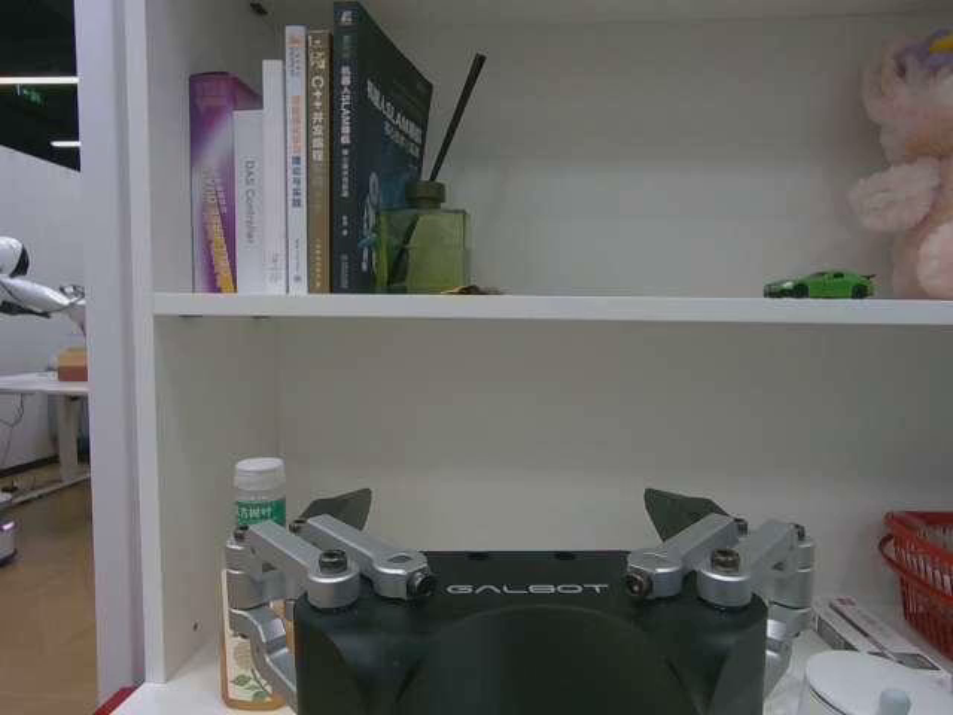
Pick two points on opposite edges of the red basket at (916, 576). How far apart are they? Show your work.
Physical size: about 12.8 cm
Edges: (916, 513), (916, 629)
Size in the image = 629 - 513 = 116 px
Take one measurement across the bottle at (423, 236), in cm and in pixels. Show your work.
Physical size: about 8.8 cm
Edges: (378, 236), (466, 236)
Size in the image = 466 - 378 = 88 px
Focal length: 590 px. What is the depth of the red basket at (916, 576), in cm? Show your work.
Distance = focal length * physical size / size in the image = 590 * 12.8 / 116 = 65.1 cm
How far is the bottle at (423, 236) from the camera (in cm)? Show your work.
Distance = focal length * physical size / size in the image = 590 * 8.8 / 88 = 59.0 cm
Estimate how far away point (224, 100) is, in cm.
52.8
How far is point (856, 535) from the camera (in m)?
0.683
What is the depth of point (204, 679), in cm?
52.3
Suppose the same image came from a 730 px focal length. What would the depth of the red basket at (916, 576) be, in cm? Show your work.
Distance = focal length * physical size / size in the image = 730 * 12.8 / 116 = 80.6 cm
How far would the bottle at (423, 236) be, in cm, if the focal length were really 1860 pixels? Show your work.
Distance = focal length * physical size / size in the image = 1860 * 8.8 / 88 = 186.0 cm
